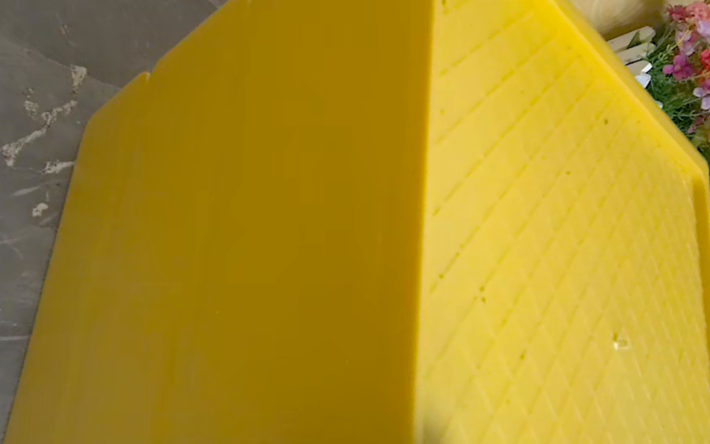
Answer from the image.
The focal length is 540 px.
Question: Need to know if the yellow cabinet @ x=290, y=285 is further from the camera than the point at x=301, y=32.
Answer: No

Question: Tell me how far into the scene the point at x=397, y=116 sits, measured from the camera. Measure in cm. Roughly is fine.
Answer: 10 centimeters

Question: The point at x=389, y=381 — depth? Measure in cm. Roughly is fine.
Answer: 9 centimeters

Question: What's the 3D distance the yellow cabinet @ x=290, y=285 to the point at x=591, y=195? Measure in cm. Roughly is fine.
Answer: 9 centimeters

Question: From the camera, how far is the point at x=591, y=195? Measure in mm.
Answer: 155 millimeters

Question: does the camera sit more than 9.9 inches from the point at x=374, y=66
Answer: No

